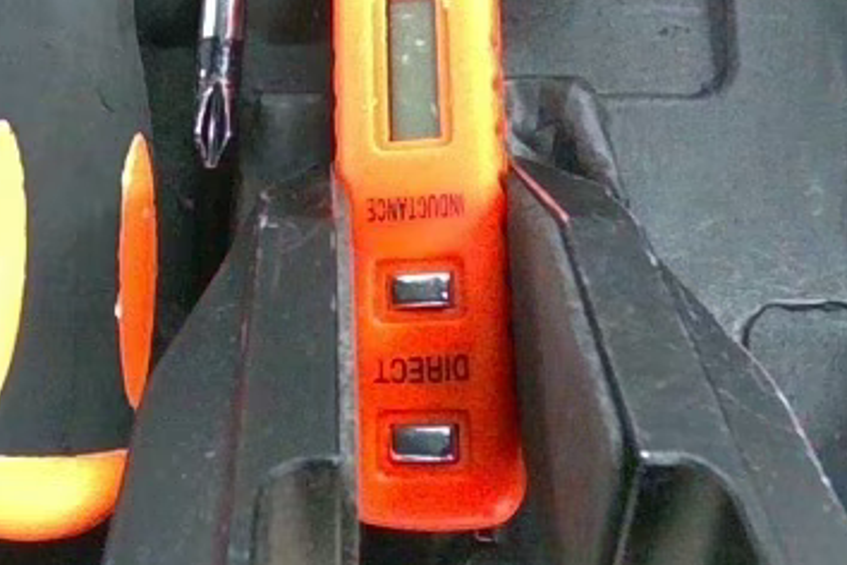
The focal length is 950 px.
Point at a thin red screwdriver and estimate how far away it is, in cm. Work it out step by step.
Pixel: (417, 46)
Opposite edges: (336, 54), (498, 45)
Apparent size = √((498 − 336)² + (54 − 45)²) = 162 px
True size ≈ 1.6 cm
Depth = focal length × true size ÷ apparent size = 950 × 1.6 ÷ 162 = 9.4 cm
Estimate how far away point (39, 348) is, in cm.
9.4
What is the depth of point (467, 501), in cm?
8.4
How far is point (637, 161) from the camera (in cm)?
11.4
